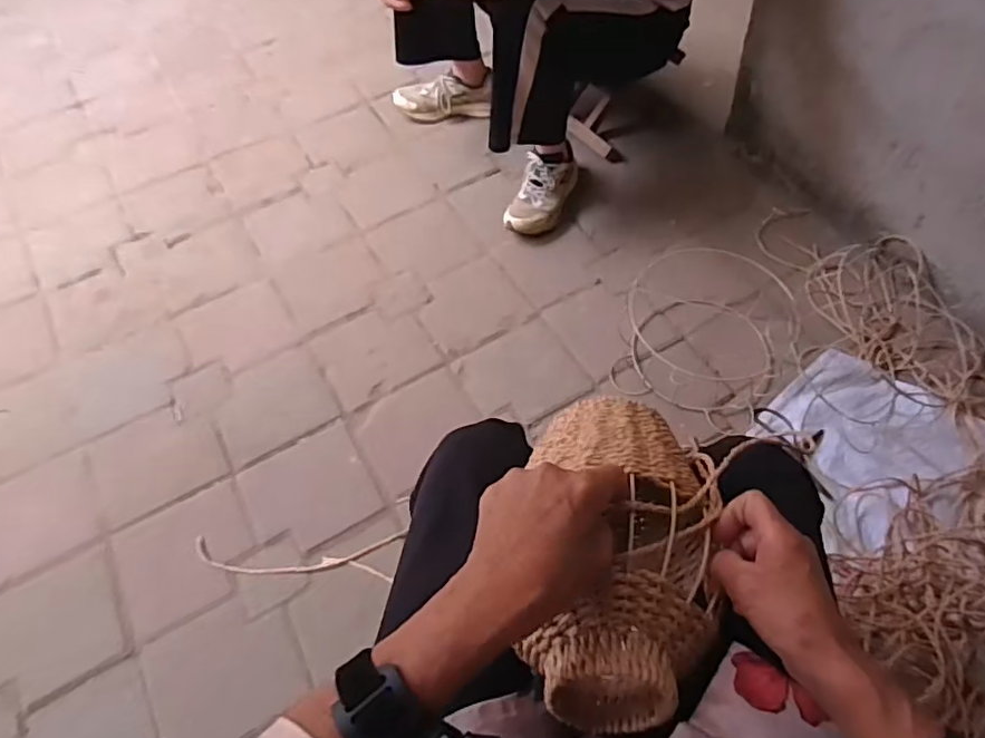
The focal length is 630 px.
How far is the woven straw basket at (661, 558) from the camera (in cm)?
47.0
